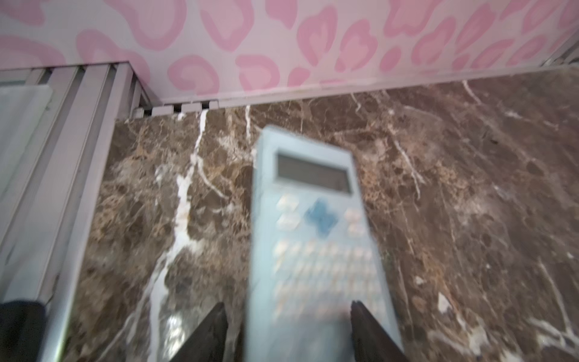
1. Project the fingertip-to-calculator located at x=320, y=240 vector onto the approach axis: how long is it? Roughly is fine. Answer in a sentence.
The forward offset of the calculator located at x=320, y=240 from the gripper's fingertips along the approach axis is 2 cm.
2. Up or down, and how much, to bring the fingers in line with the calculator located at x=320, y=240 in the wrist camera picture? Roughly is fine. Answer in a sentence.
The gripper's vertical error to the calculator located at x=320, y=240, expressed in its own frame, is 1 cm up.
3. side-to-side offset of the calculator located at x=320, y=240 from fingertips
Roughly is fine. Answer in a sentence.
With respect to the gripper tips, the lateral displacement of the calculator located at x=320, y=240 is 2 cm to the right.
